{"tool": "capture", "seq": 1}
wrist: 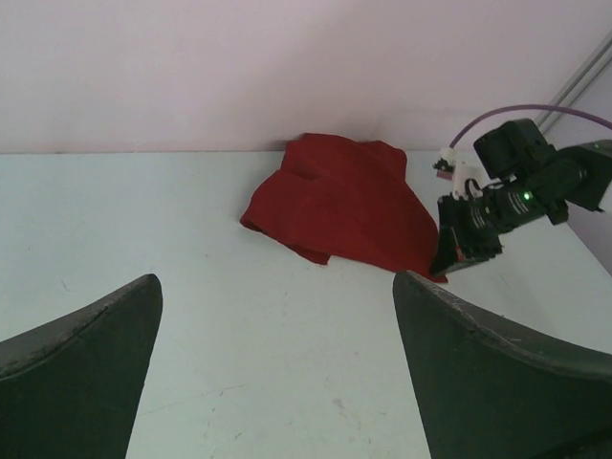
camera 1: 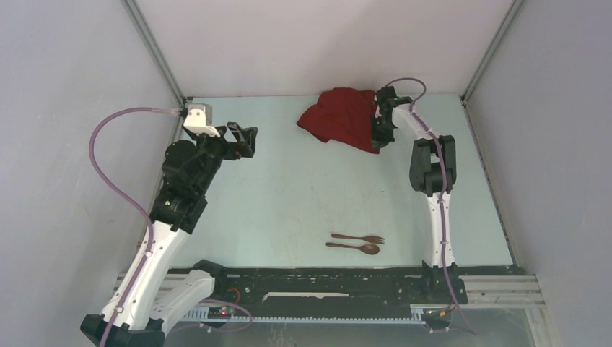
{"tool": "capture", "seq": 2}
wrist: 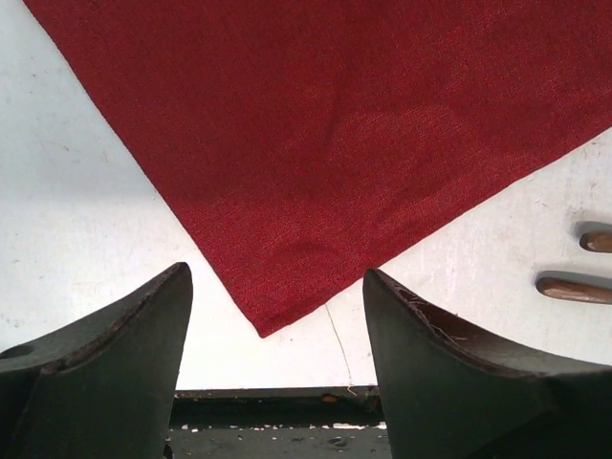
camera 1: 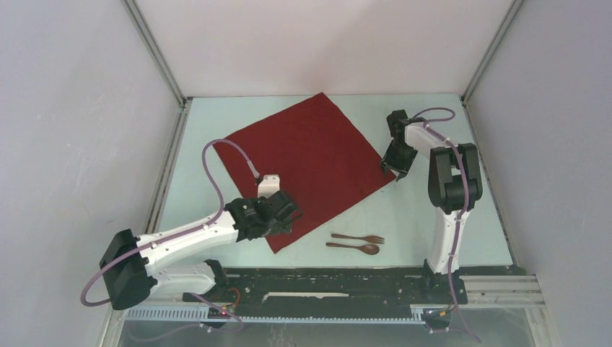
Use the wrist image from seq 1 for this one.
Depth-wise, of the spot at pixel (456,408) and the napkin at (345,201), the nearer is the spot at pixel (456,408).
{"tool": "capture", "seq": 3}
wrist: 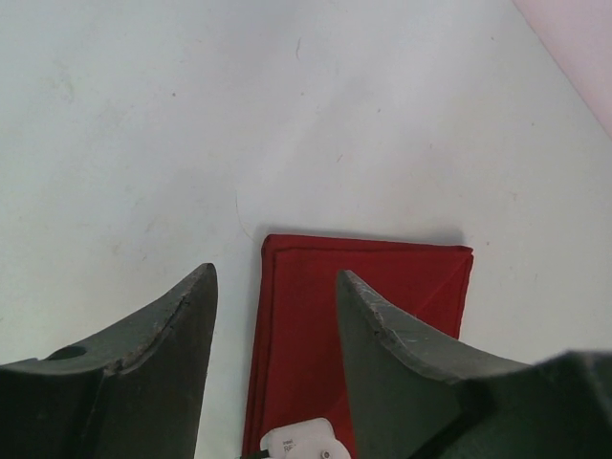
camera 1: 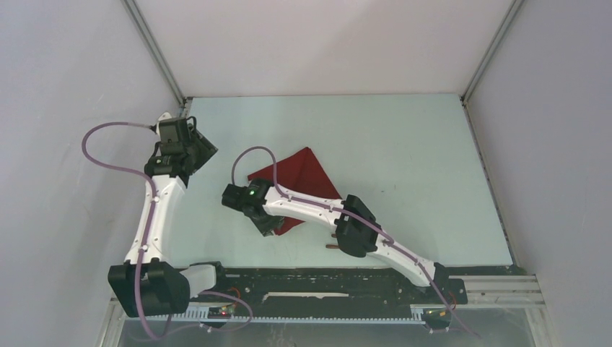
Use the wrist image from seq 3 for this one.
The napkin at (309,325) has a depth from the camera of thirty-nine centimetres.
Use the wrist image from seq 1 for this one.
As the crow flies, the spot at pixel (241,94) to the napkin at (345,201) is twenty-three centimetres.
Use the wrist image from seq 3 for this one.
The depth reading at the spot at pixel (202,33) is thirty-three centimetres.
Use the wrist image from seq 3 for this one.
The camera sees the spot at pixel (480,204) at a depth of forty-nine centimetres.
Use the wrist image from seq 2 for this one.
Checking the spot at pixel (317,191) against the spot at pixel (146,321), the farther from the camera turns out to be the spot at pixel (317,191).
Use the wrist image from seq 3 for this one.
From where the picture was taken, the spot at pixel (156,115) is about thirty-two centimetres away.
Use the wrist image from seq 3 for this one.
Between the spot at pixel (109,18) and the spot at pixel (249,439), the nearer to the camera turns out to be the spot at pixel (109,18).
